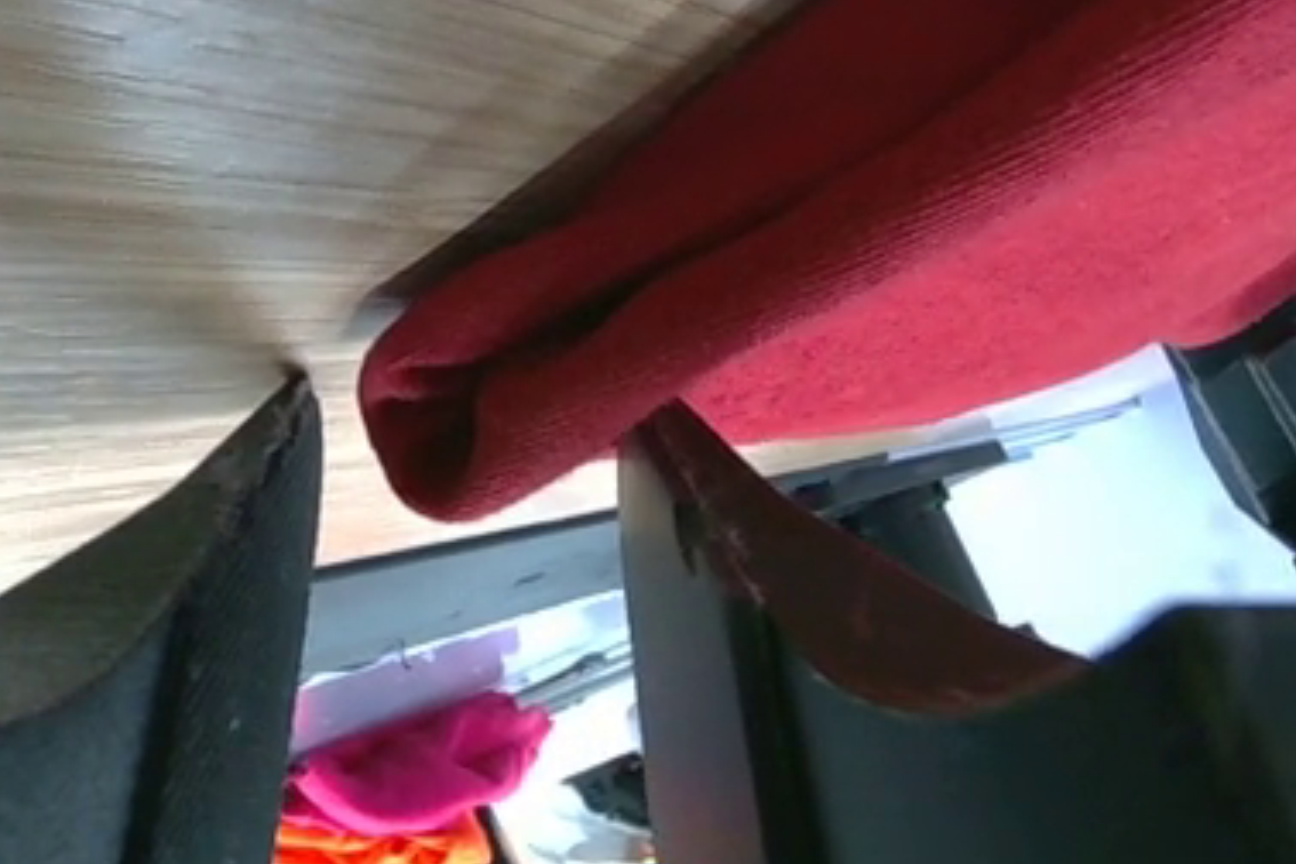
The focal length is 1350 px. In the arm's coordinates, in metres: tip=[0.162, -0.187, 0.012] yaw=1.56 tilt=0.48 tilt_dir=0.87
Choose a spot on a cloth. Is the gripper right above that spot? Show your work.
Cloth: pixel (1260, 12)
Spot straight below the gripper: (451, 345)
Gap right in the image ≈ 0.047 m
Gap up in the image ≈ 0.075 m
Image right, in the arm's axes = (cos(yaw), sin(yaw)) = (cos(1.56), sin(1.56)) = (0.011, 1.000)
Image up, in the arm's axes = (-sin(yaw), cos(yaw)) = (-1.000, 0.011)
Move = gap right · image right + gap up · image up = 0.047 · (0.011, 1.000) + 0.075 · (-1.000, 0.011) = (-0.074, 0.048) m
New position = tip + move = (0.162, -0.187) + (-0.074, 0.048) = (0.088, -0.139) m
Distance to move = √((-0.074)² + 0.048²) = 0.088 m
Lined up (within 0.02 m)? 0.088 ≥ 0.02, so no
